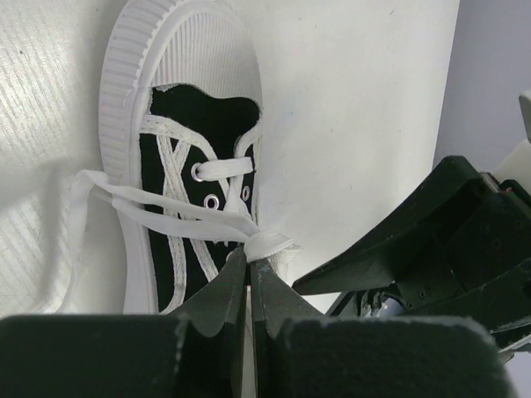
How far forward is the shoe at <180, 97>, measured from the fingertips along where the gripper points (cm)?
5.6
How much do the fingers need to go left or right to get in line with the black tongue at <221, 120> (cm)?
left by 1.4
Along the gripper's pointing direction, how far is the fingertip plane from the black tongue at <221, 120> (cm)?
6.6
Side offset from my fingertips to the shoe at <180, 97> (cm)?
left by 3.0
